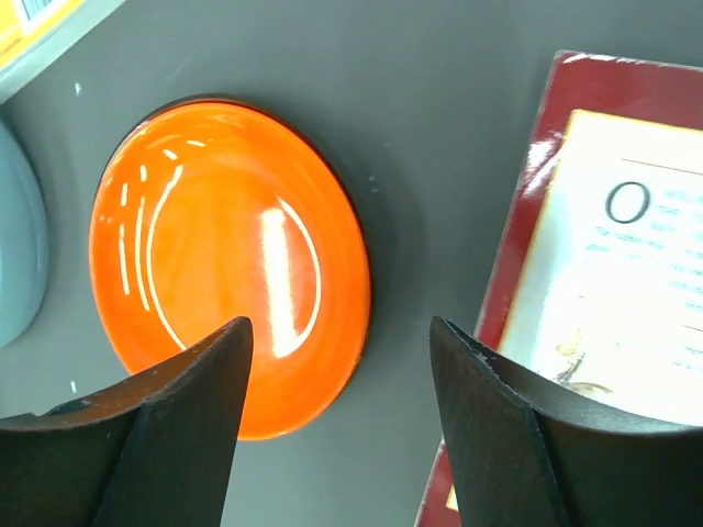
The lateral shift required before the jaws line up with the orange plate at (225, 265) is 56 mm to the left.
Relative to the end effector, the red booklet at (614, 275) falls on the right.
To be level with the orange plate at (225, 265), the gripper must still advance 53 mm.
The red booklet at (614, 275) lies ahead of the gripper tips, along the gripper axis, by 7 mm.
